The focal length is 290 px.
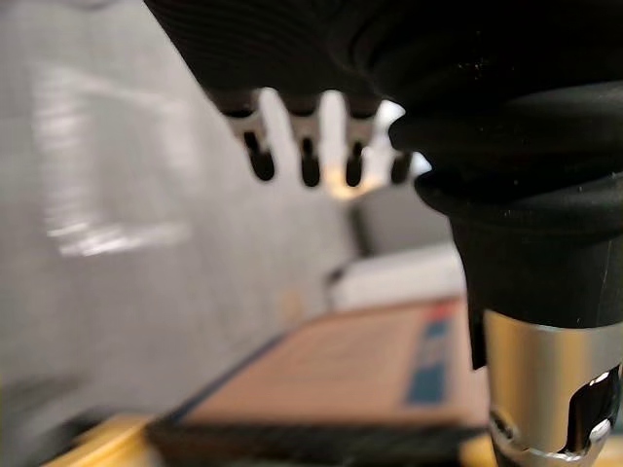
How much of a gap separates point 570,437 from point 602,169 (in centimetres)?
9.4

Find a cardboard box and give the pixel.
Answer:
[350, 370]

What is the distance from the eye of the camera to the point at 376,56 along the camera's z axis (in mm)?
67

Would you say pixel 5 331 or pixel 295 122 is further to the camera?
pixel 5 331

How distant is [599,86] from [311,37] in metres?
0.064

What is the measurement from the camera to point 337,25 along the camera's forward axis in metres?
0.068

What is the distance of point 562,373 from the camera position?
3.58 inches

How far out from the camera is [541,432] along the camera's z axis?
100 mm

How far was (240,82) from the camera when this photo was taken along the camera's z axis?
0.097 metres

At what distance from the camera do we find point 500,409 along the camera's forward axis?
10.9 cm

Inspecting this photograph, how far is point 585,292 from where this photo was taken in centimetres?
7.1

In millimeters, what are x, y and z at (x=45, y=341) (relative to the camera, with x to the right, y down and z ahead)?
(-476, 170, 507)

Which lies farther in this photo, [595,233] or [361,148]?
[361,148]

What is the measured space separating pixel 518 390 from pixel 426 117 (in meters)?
0.097

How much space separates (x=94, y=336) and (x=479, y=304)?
2.333 feet

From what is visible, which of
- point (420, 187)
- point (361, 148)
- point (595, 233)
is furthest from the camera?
point (361, 148)

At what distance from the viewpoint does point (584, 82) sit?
0.170ft

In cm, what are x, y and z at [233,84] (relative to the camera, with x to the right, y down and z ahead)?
(-2.9, -5.2, 9.7)
